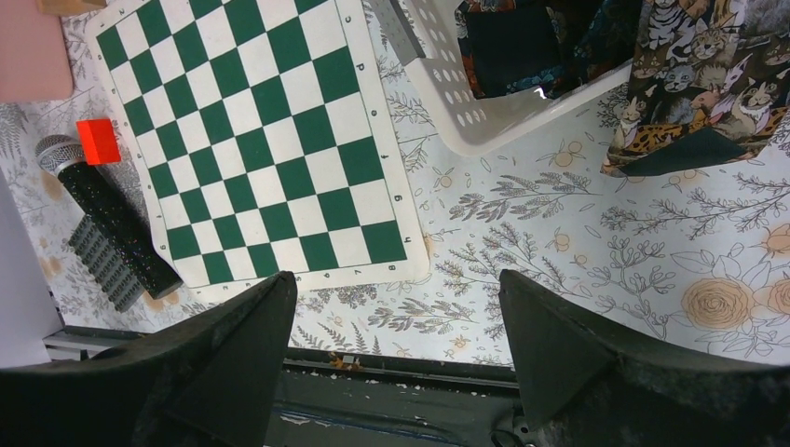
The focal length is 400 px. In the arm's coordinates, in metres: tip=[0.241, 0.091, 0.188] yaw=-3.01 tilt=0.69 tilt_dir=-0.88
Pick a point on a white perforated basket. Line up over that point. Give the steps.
White perforated basket: pixel (478, 125)
Spot straight below the gripper: (496, 186)
Gap right in the picture ≈ -0.005 m
Gap up in the picture ≈ 0.047 m
Picture right, in the arm's axes = (cos(yaw), sin(yaw)) = (cos(-3.01), sin(-3.01)) = (-0.991, -0.131)
Picture up, in the arm's axes = (-sin(yaw), cos(yaw)) = (0.131, -0.991)
Move = gap right × picture right + gap up × picture up = -0.005 × (-0.991, -0.131) + 0.047 × (0.131, -0.991) = (0.011, -0.046) m
Goal = tip + move = (0.241, 0.091) + (0.011, -0.046) = (0.252, 0.045) m
Distance to move = √(0.011² + (-0.046)²) = 0.047 m
Lined up already (within 0.02 m)? 0.047 ≥ 0.02, so no
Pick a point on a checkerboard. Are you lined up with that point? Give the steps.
Checkerboard: pixel (239, 78)
Spot straight below the gripper: (496, 186)
Gap right in the picture ≈ -0.243 m
Gap up in the picture ≈ 0.086 m
Picture right, in the arm's axes = (cos(yaw), sin(yaw)) = (cos(-3.01), sin(-3.01)) = (-0.991, -0.131)
Picture up, in the arm's axes = (-sin(yaw), cos(yaw)) = (0.131, -0.991)
Move = gap right × picture right + gap up × picture up = -0.243 × (-0.991, -0.131) + 0.086 × (0.131, -0.991) = (0.252, -0.053) m
Goal = tip + move = (0.241, 0.091) + (0.252, -0.053) = (0.493, 0.038) m
Distance to move = √(0.252² + (-0.053)²) = 0.258 m
Lined up (within 0.02 m)? 0.258 ≥ 0.02, so no
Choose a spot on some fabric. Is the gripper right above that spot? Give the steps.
Fabric: pixel (709, 83)
Spot straight below the gripper: (496, 186)
Gap right in the picture ≈ 0.106 m
Gap up in the picture ≈ 0.069 m
Picture right, in the arm's axes = (cos(yaw), sin(yaw)) = (cos(-3.01), sin(-3.01)) = (-0.991, -0.131)
Picture up, in the arm's axes = (-sin(yaw), cos(yaw)) = (0.131, -0.991)
Move = gap right × picture right + gap up × picture up = 0.106 × (-0.991, -0.131) + 0.069 × (0.131, -0.991) = (-0.096, -0.082) m
Goal = tip + move = (0.241, 0.091) + (-0.096, -0.082) = (0.145, 0.009) m
Distance to move = √((-0.096)² + (-0.082)²) = 0.126 m
Lined up (within 0.02 m)? 0.126 ≥ 0.02, so no
